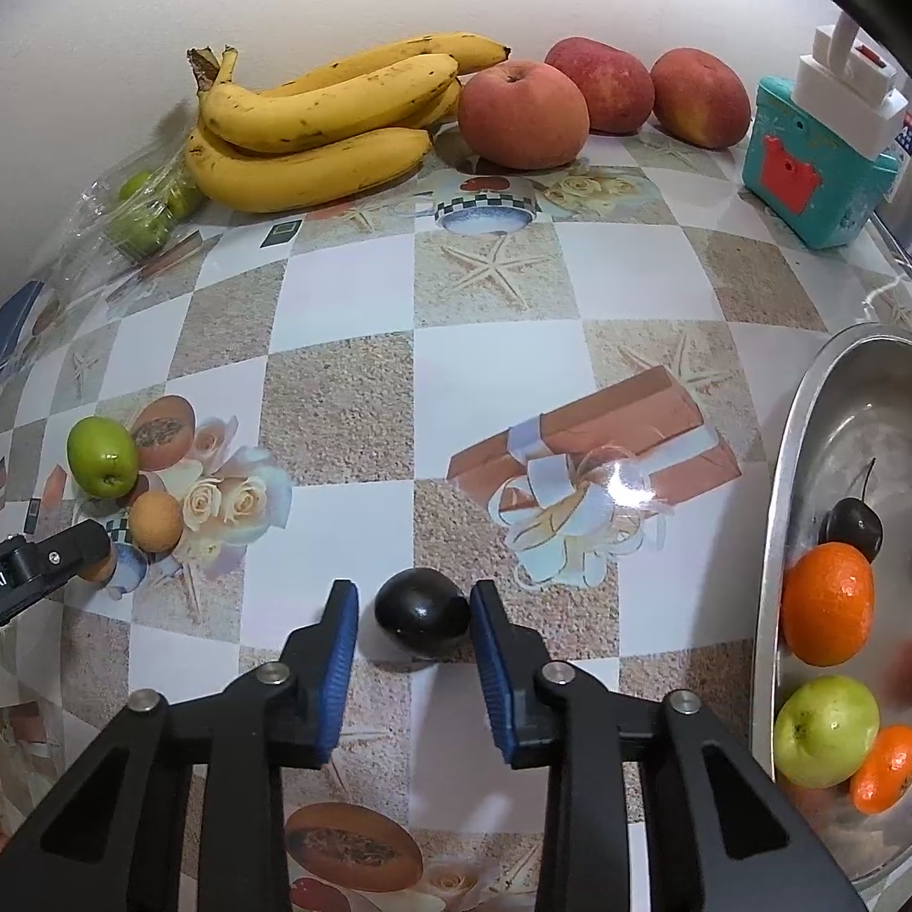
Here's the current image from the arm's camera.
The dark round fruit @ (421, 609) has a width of 27 mm.
